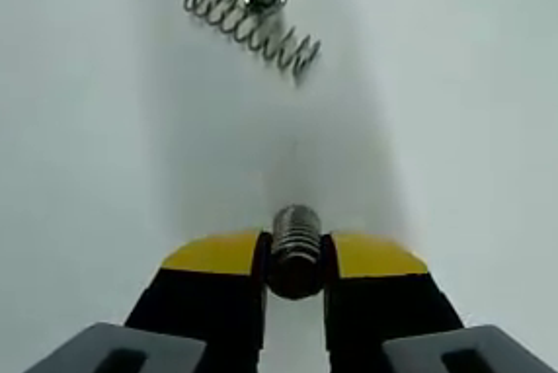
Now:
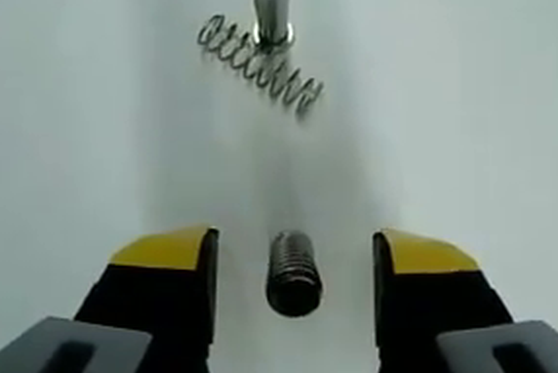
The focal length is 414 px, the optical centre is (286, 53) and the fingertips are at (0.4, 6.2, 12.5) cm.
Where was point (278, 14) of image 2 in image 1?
out of view
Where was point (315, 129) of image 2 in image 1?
[313, 91]
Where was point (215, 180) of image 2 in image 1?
[217, 153]
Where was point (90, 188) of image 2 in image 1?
[90, 171]
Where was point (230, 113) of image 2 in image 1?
[224, 80]
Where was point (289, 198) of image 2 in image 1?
[292, 167]
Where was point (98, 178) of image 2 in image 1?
[97, 160]
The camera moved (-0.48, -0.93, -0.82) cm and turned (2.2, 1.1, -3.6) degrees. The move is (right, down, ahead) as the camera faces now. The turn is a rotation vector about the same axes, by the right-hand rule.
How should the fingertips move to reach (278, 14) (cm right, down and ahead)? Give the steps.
In image 1: out of view, so can't triangulate
Estimated depth ~ 13.5 cm
Right of the camera = (x - centre x) * depth / focal length = (278 - 286) * 13.5 / 414 = -0.3 cm
Down from the camera = (y - centre y) * depth / focal length = (14 - 53) * 13.5 / 414 = -1.3 cm
From the fingertips = (right, down, depth) - fingertips = (-0.3, -1.3, 13.5) - (0.4, 6.2, 12.5) = (-0.7, -7.5, 1.0) cm
Is that point where the fingertips would close? no
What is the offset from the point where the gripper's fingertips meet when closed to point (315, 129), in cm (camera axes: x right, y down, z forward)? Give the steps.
In image 1: (313, 91)
Lens distortion: small
Corrected for the turn = (313, 91) rotated by (-2.2, -1.1, 3.6) degrees = (302, 108)
Parallax in y = 108 - 129 = -21 px
Pixels from centre = 108 - 53 = 55 px
Depth = (focal length * move down - pixels from centre * move ahead) / parallax = (414 * (-0.93) - 55 * (-0.82)) / (-21) = (-385.02 - (-45.1)) / (-21) = -339.92 / (-21) = 16.2 cm
Right of the camera = (x - centre x) * depth / focal length = (315 - 286) * 16.2 / 414 = 1.1 cm
Down from the camera = (y - centre y) * depth / focal length = (129 - 53) * 16.2 / 414 = 3.0 cm
From the fingertips = (right, down, depth) - fingertips = (1.1, 3.0, 16.2) - (0.4, 6.2, 12.5) = (0.7, -3.2, 3.7) cm
Is that point where the fingertips would close? no
